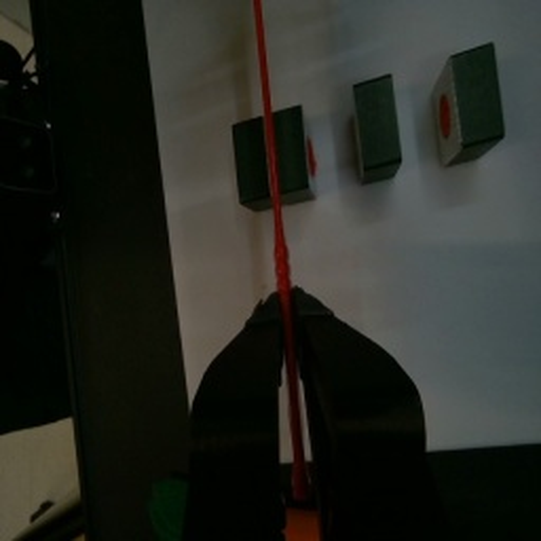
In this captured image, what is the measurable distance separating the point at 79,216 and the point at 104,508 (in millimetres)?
195

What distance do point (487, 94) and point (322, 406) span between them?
0.167 m

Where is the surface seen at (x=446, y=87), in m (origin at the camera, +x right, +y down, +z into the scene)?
(0.101, -0.079, 0.189)

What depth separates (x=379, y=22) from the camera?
22.7 centimetres

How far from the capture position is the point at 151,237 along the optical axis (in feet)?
0.904

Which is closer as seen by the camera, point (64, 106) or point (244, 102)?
point (244, 102)

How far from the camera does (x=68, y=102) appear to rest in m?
0.300

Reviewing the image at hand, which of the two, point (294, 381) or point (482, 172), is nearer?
point (294, 381)

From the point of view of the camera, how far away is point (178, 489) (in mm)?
256

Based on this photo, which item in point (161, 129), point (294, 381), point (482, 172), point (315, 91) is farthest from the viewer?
point (161, 129)

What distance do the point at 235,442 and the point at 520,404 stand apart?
21.2cm

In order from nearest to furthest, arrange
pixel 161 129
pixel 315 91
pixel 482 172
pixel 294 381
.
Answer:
pixel 294 381, pixel 482 172, pixel 315 91, pixel 161 129

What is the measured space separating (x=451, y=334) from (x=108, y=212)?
27.9 centimetres

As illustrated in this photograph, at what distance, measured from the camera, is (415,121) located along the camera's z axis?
22.0 cm

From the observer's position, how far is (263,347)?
9.4 centimetres

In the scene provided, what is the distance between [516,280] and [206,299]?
213 mm

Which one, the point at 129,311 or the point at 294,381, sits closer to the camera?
the point at 294,381

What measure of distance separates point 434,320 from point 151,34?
0.278 metres

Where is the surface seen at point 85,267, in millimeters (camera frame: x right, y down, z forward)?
(-168, -2, 295)

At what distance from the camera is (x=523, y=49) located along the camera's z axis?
204 millimetres

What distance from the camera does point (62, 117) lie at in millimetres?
302

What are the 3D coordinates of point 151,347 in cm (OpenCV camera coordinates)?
(-10.1, 4.8, 27.5)

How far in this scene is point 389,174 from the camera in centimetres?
21.0
